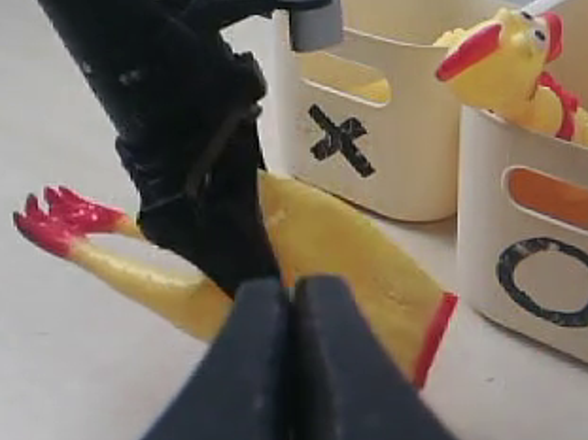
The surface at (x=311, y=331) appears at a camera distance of 101 mm.
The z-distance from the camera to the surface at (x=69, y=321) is 581 mm.
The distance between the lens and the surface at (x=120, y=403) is 527 mm.
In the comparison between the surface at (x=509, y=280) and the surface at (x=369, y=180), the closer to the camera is the surface at (x=509, y=280).
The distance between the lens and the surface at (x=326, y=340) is 99 mm.
